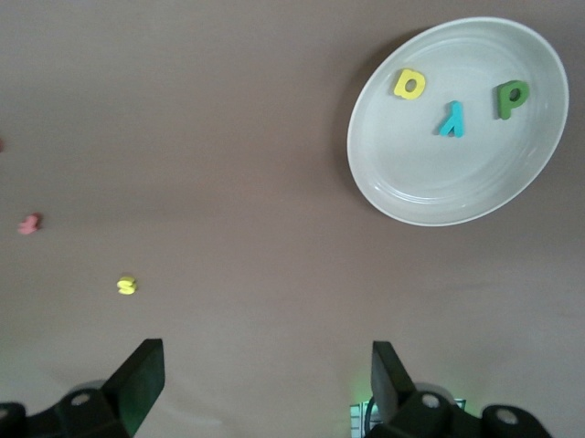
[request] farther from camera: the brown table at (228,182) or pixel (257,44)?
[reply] The brown table at (228,182).
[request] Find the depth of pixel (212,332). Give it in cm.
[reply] Approx. 52.5 cm.
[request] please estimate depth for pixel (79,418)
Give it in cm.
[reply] Approx. 9.8 cm.
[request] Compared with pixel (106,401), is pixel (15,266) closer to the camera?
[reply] Nope.
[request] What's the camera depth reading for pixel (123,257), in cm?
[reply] Approx. 45.4 cm.
